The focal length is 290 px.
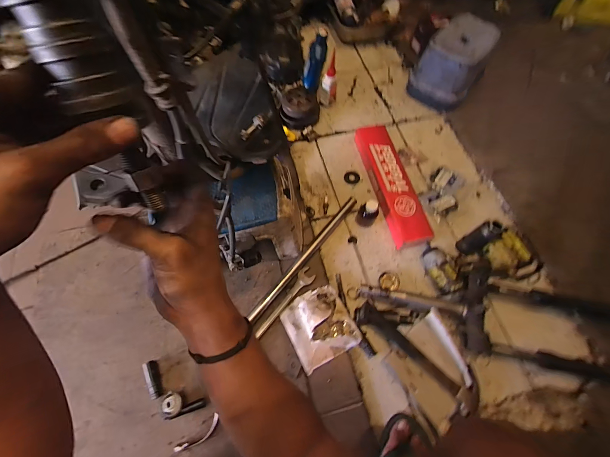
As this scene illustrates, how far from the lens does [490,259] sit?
0.78 meters

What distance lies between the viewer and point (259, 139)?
1.802ft

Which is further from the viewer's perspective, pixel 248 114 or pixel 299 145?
pixel 299 145

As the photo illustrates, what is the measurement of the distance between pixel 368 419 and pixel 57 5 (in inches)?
30.27

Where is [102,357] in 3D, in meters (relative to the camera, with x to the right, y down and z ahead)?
(-0.468, 0.299, 0.673)

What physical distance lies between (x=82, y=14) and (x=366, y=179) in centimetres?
81.1

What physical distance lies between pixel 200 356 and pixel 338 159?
2.597 ft

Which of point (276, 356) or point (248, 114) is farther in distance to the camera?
point (276, 356)

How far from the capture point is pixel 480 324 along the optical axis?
668mm

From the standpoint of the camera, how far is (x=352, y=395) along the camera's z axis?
0.65 meters

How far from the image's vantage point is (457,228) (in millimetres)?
829

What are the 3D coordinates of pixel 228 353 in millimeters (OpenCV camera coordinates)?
(-70, 114, 265)

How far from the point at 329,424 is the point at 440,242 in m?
0.57

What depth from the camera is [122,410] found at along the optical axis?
62.3cm

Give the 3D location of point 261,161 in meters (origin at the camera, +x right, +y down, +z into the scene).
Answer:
(-0.077, -0.118, 0.515)

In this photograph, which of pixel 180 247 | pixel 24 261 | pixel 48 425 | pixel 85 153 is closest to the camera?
pixel 85 153

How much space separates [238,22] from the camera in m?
0.41

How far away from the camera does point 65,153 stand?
165 mm

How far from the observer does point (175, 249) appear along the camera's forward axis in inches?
8.33

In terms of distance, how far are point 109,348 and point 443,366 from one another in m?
0.79

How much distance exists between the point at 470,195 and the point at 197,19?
2.830 ft

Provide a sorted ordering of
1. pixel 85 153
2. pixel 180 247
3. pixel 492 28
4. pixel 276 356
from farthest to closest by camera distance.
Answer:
pixel 492 28 → pixel 276 356 → pixel 180 247 → pixel 85 153

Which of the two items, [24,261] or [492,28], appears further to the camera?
[492,28]
